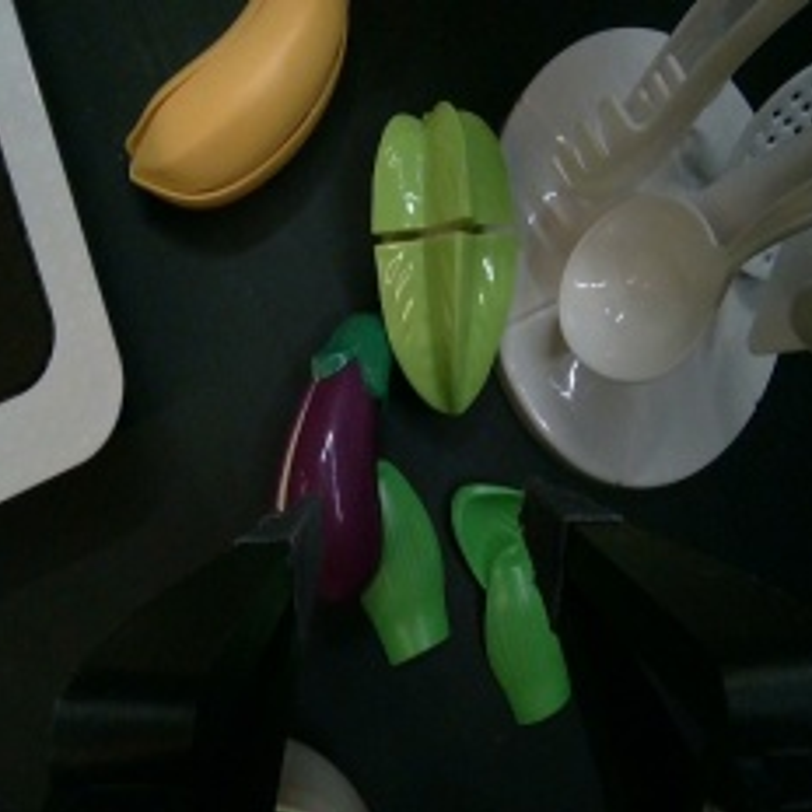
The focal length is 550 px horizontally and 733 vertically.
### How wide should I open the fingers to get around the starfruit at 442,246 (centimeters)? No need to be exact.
approximately 5 cm

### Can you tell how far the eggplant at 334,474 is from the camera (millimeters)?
approximately 178 mm

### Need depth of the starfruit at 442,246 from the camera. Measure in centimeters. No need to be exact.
approximately 18 cm

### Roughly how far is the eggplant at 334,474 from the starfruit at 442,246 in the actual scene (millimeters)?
approximately 65 mm

